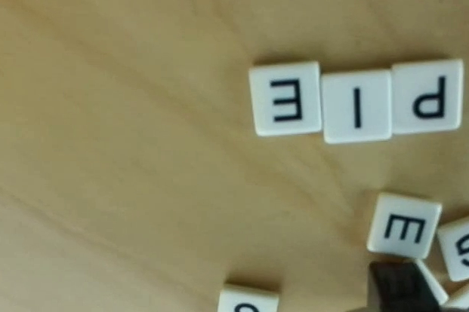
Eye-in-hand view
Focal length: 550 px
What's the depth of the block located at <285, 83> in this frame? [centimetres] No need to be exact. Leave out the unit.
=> 15
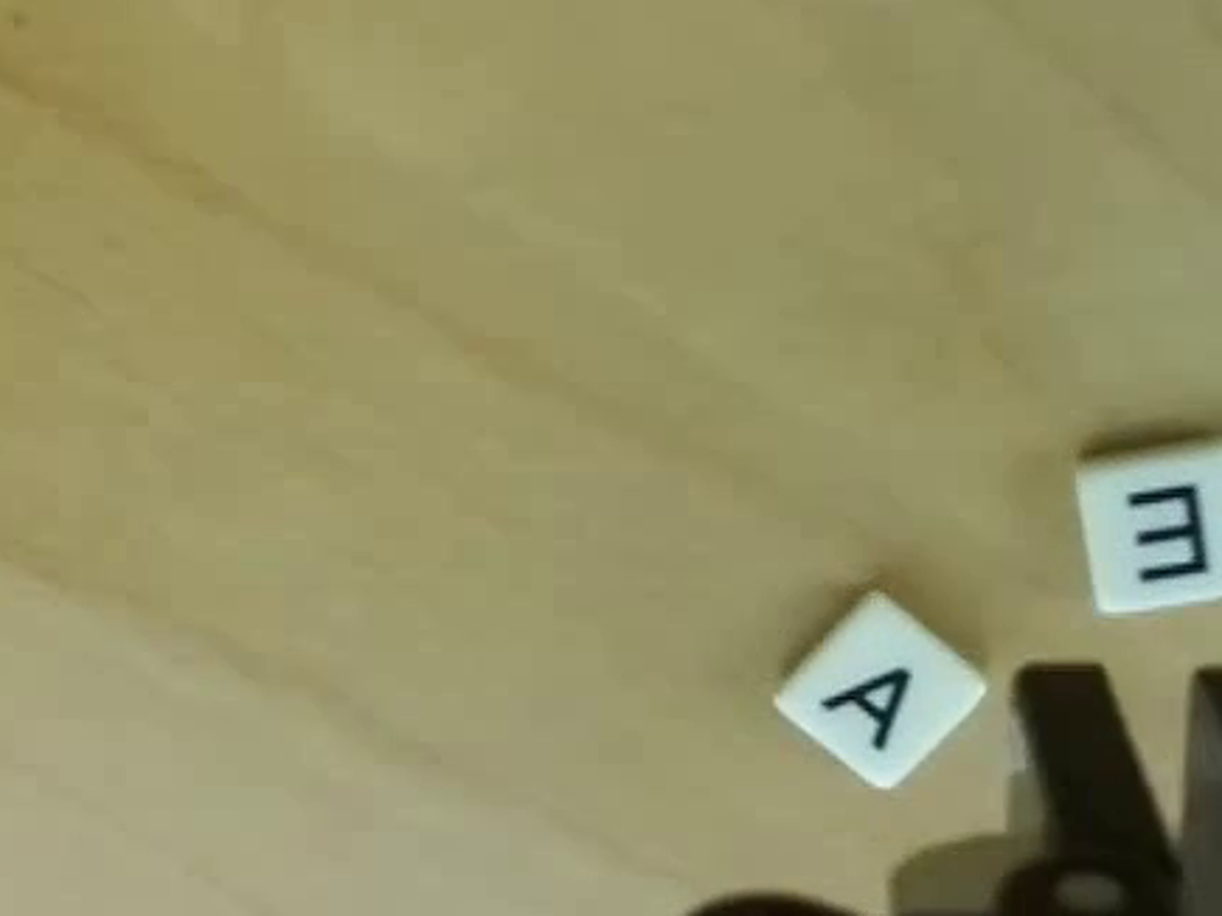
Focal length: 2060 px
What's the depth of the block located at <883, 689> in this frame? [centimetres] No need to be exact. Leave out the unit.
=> 25
